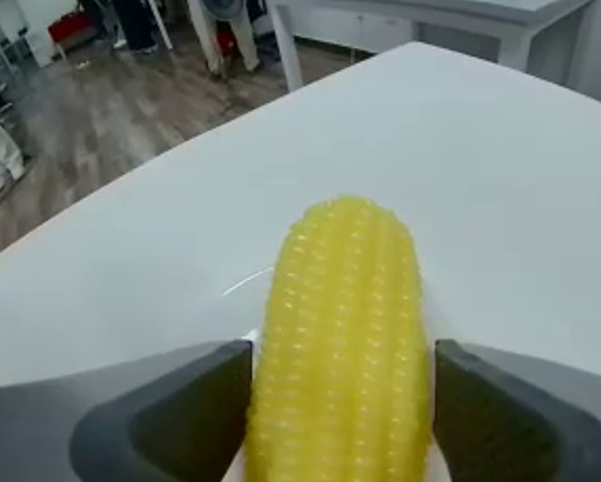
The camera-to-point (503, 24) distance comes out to 45 cm.
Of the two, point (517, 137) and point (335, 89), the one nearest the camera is point (517, 137).
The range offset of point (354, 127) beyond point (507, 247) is 9 cm.
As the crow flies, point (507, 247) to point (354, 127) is 15 cm.
